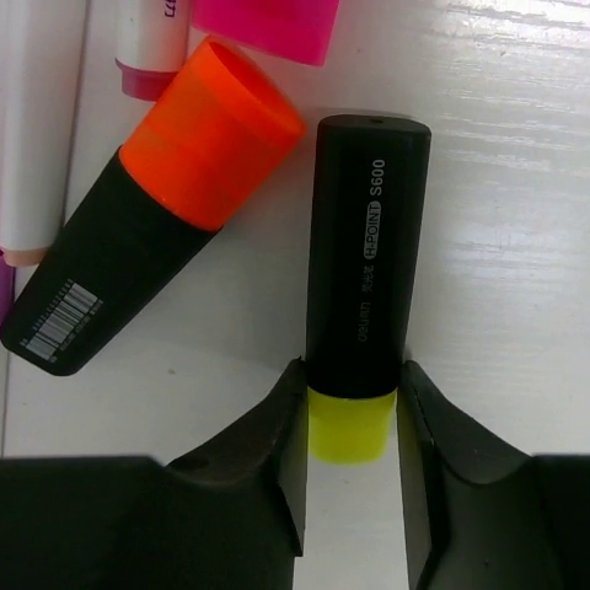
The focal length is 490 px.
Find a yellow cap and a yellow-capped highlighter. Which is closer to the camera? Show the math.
Yellow cap: at (348, 429), depth ≈ 13.8 cm
Yellow-capped highlighter: at (373, 159), depth ≈ 10.0 cm
Compare the depths: 10.0 < 13.8
Closer: yellow-capped highlighter
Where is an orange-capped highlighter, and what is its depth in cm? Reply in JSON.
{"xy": [220, 128], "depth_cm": 9.6}
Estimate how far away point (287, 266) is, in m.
0.130
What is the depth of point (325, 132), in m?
0.103
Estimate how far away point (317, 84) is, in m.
0.105
